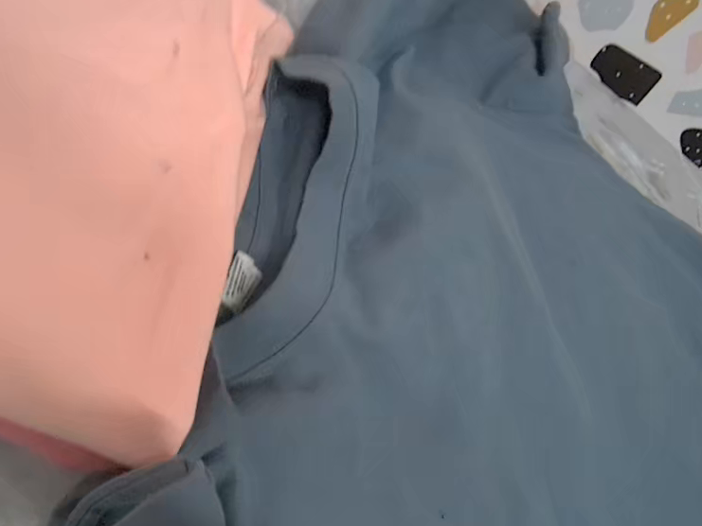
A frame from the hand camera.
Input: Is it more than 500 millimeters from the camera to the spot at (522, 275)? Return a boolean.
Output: False
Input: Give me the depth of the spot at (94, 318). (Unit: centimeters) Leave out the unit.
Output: 20.7
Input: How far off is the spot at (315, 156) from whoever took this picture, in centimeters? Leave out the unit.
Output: 35.2
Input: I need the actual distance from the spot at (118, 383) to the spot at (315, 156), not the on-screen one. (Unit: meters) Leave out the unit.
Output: 0.178
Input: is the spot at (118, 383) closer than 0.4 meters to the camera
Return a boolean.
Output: True
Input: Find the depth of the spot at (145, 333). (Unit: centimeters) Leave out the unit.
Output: 21.6
